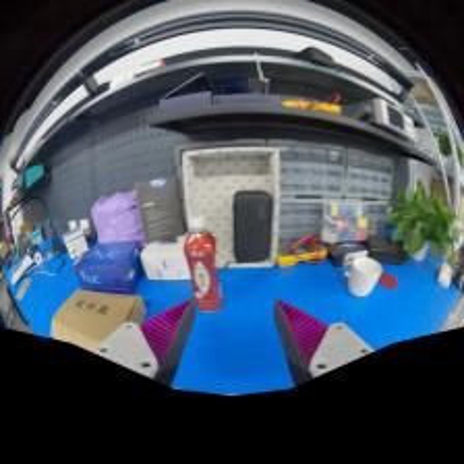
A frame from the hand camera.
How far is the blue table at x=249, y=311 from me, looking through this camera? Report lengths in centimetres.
38.7 centimetres
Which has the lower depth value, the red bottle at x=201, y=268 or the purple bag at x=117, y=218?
The red bottle
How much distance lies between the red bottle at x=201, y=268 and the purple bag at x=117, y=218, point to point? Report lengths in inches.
15.5 inches
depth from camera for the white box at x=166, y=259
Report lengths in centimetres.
48.7 centimetres
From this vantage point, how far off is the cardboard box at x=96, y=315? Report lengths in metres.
0.265 metres
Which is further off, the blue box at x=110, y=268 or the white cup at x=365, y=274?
The blue box
